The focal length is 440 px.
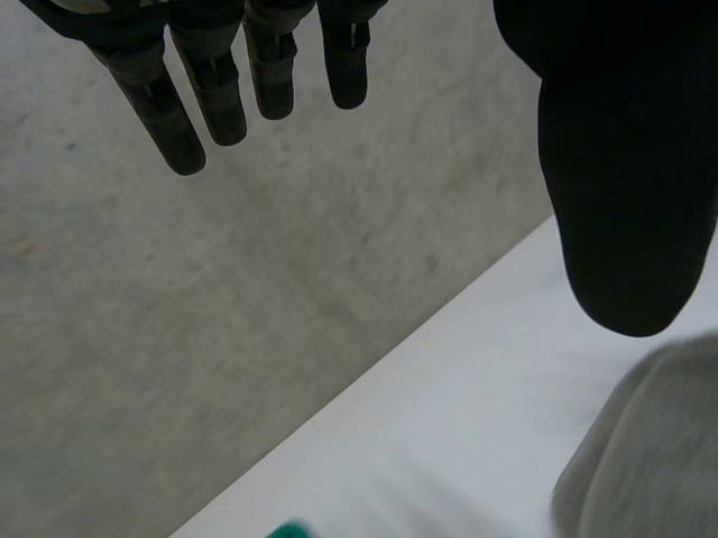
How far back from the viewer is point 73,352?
55.4cm

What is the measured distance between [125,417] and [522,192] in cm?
73.6

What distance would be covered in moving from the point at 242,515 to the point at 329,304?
0.987ft

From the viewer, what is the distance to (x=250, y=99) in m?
0.646

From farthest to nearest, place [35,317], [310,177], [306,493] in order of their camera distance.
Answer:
[310,177]
[35,317]
[306,493]

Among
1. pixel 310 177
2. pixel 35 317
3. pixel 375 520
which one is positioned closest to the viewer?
pixel 375 520

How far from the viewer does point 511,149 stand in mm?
808

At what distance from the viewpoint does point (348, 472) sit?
452 mm

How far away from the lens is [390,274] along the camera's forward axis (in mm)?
713

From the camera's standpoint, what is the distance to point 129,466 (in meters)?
0.570

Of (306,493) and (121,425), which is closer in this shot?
(306,493)

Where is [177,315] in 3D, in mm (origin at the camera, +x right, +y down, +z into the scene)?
(-249, 58, 599)

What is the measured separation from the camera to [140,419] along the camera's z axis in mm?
578

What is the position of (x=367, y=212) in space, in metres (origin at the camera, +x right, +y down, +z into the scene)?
(0.012, -0.096, 0.703)

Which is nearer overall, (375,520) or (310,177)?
(375,520)

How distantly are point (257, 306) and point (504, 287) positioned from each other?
0.360 metres

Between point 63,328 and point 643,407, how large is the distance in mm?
623

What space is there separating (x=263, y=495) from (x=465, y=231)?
0.512 metres

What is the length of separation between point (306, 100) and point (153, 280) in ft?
1.149

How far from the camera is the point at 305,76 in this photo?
0.678 metres

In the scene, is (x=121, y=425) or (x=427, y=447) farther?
(x=121, y=425)

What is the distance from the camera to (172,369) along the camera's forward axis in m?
0.594

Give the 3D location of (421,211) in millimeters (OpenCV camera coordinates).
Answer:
(102, -103, 738)
